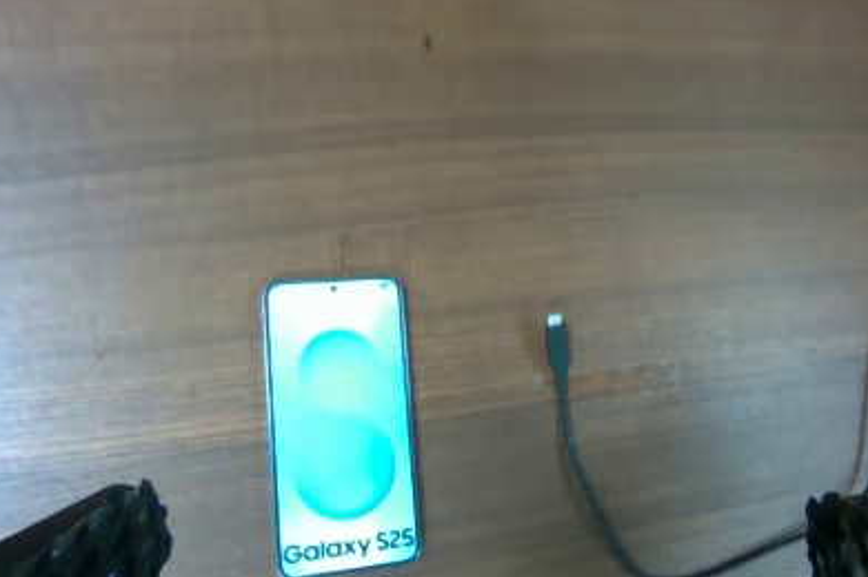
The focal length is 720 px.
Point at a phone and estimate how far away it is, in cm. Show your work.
Location: (331, 320)
Opposite edges: (332, 279), (351, 570)
Span in pixels = √((351 - 332)² + (570 - 279)²) = 292 px
Physical span ≈ 14.3 cm
Distance from the camera = focal length · physical span / span in pixels = 720 · 14.3 / 292 = 35.3 cm
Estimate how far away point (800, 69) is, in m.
0.484
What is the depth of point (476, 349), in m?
0.392
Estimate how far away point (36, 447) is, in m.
0.325
